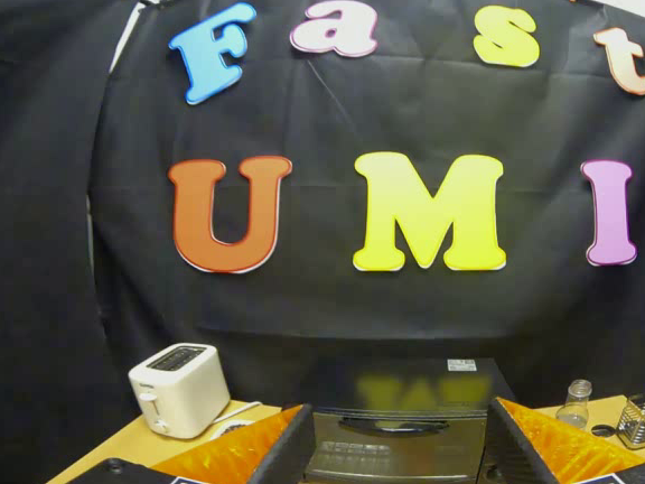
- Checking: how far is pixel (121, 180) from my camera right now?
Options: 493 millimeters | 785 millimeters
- 785 millimeters
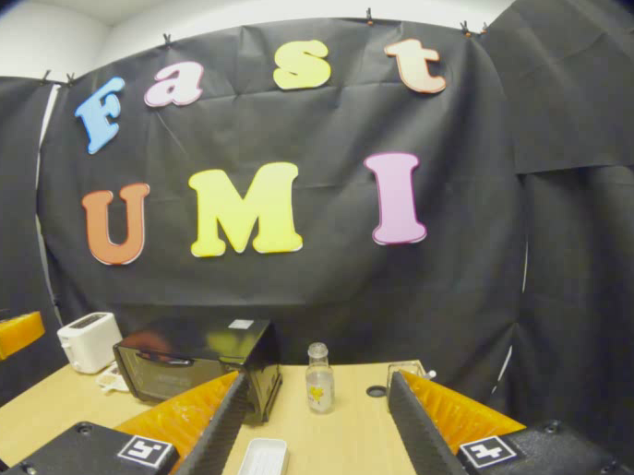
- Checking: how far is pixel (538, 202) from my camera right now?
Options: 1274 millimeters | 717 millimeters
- 717 millimeters
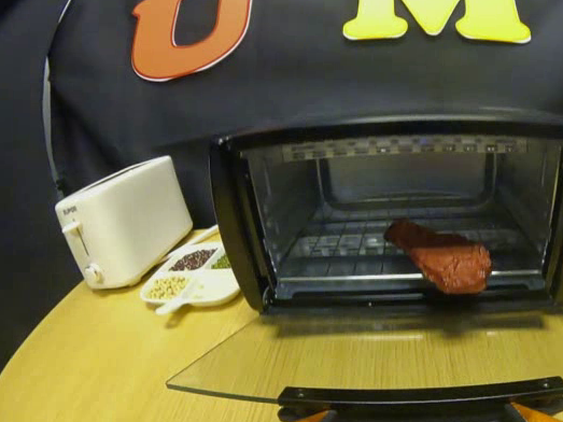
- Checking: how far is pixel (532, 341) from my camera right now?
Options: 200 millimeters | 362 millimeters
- 200 millimeters
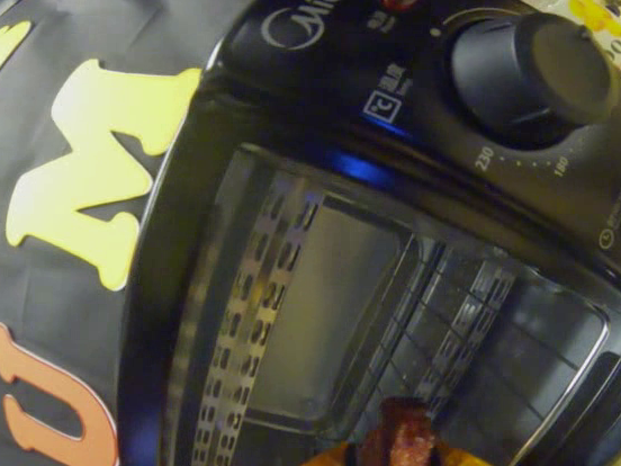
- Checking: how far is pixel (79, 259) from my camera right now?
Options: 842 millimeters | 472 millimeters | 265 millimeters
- 472 millimeters
